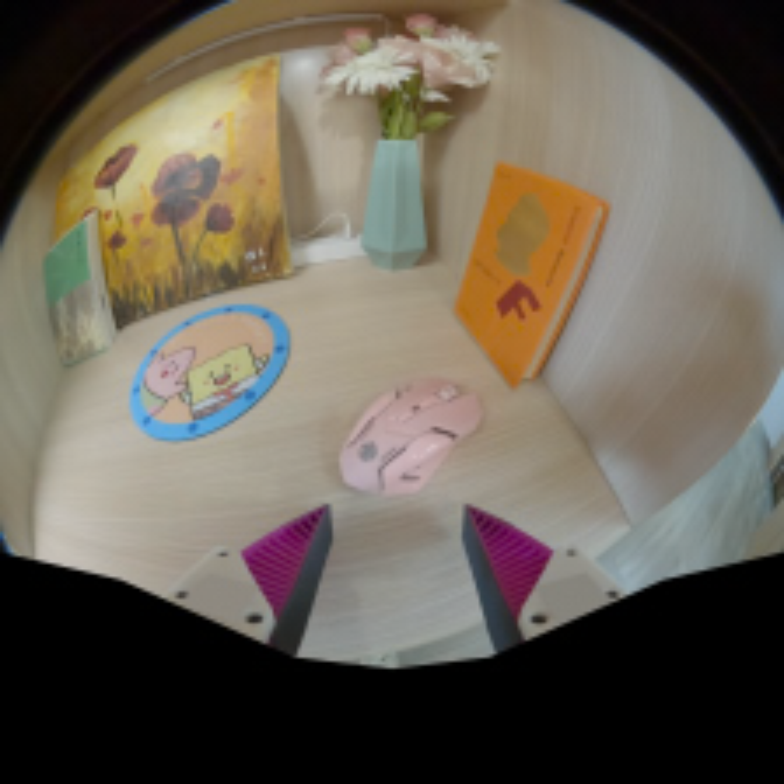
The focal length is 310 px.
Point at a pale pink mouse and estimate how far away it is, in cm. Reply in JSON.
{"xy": [407, 435], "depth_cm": 20.1}
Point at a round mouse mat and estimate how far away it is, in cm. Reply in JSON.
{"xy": [211, 369], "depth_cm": 28.8}
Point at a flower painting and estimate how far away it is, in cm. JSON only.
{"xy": [194, 183], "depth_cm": 27.6}
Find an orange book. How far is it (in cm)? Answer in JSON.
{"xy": [526, 264], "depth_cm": 22.6}
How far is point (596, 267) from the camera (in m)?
0.19
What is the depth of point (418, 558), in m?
0.18
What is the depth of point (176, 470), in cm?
20.9
